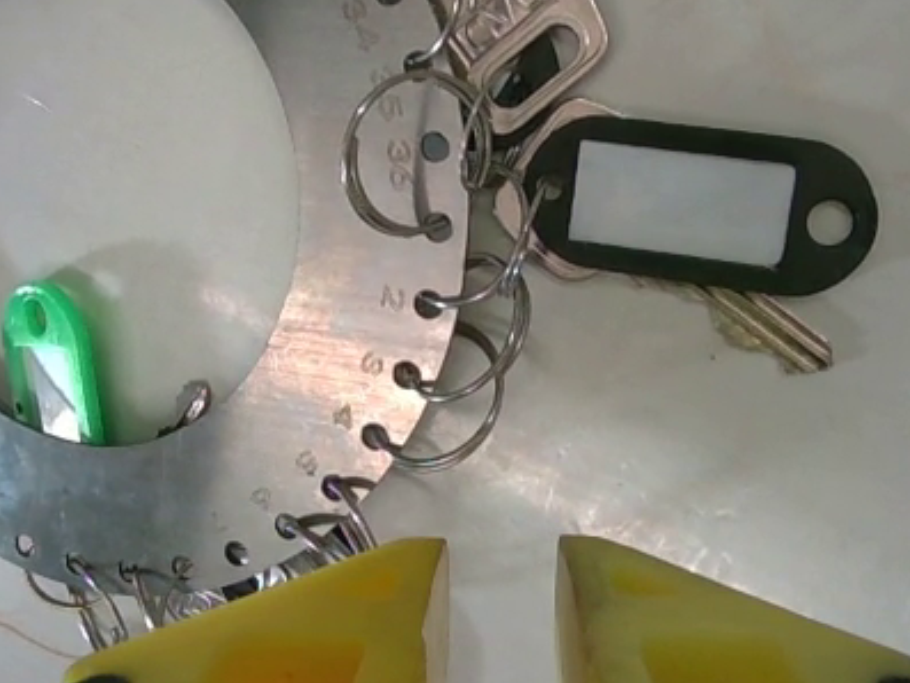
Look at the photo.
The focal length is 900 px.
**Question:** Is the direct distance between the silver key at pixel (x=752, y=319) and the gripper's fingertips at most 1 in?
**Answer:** no

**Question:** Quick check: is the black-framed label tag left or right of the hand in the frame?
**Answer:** right

